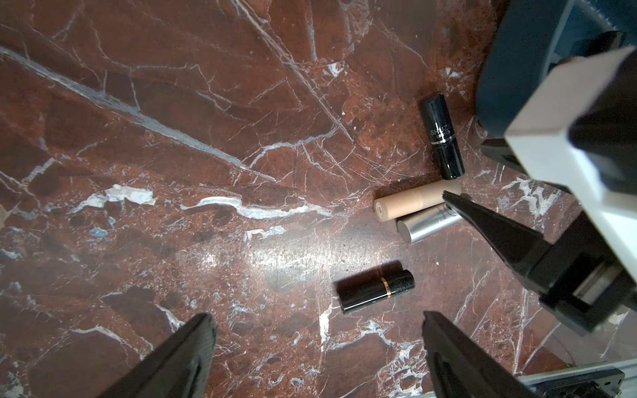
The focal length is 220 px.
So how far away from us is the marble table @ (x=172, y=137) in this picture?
167 mm

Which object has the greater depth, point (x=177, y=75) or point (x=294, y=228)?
Point (x=294, y=228)

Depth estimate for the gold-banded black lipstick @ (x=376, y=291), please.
220 mm

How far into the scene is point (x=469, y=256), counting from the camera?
261 mm

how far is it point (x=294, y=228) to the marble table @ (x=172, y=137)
117 mm

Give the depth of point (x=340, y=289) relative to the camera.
230 mm

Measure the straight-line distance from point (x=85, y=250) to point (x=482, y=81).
355 mm

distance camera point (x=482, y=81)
199 mm

